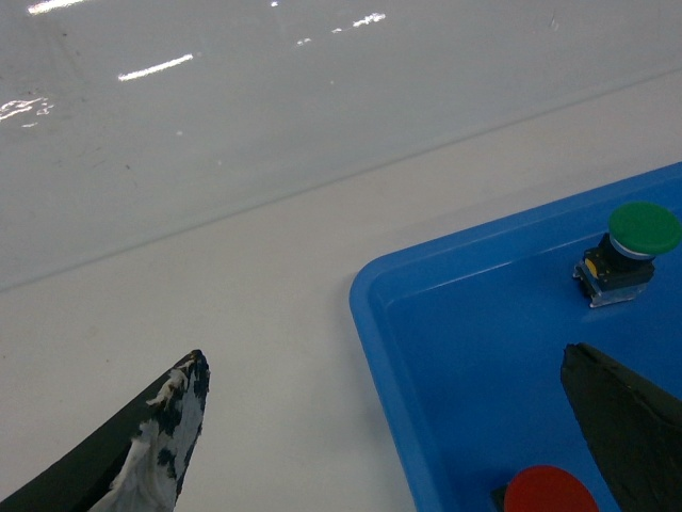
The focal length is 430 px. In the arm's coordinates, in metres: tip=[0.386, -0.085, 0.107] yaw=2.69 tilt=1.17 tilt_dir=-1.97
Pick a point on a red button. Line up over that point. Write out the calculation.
Red button: at (544, 488)
Spot straight below the gripper: (411, 485)
Error right in the image ~ 0.058 m
Error up in the image ~ -0.011 m
Image right, in the arm's axes = (cos(yaw), sin(yaw)) = (cos(2.69), sin(2.69)) = (-0.900, 0.436)
Image up, in the arm's axes = (-sin(yaw), cos(yaw)) = (-0.436, -0.900)
Move = error right * image right + error up * image up = 0.058 * (-0.900, 0.436) + (-0.011) * (-0.436, -0.900) = (-0.047, 0.035) m
Goal = tip + move = (0.386, -0.085) + (-0.047, 0.035) = (0.339, -0.050) m
Distance to move = sqrt((-0.047)**2 + 0.035**2) = 0.059 m
Lined up before moving (within 0.02 m)? 0.059 >= 0.02, so no
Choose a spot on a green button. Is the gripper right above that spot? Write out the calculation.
Green button: at (643, 226)
Spot straight below the gripper: (411, 485)
Error right in the image ~ 0.151 m
Error up in the image ~ 0.123 m
Image right, in the arm's axes = (cos(yaw), sin(yaw)) = (cos(2.69), sin(2.69)) = (-0.900, 0.436)
Image up, in the arm's axes = (-sin(yaw), cos(yaw)) = (-0.436, -0.900)
Move = error right * image right + error up * image up = 0.151 * (-0.900, 0.436) + 0.123 * (-0.436, -0.900) = (-0.190, -0.045) m
Goal = tip + move = (0.386, -0.085) + (-0.190, -0.045) = (0.196, -0.130) m
Distance to move = sqrt((-0.190)**2 + (-0.045)**2) = 0.195 m
Lined up (within 0.02 m)? 0.195 >= 0.02, so no
